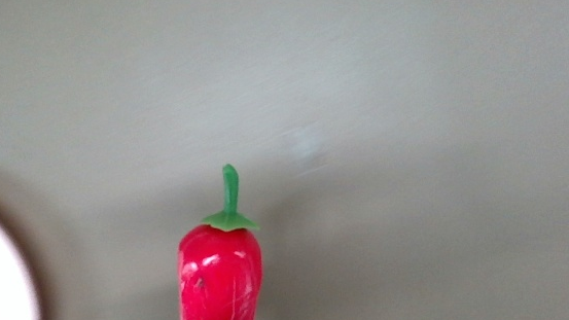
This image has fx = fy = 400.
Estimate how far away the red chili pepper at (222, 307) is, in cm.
14.0
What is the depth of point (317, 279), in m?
0.273
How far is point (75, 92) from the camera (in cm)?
26.3
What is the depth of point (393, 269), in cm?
26.8
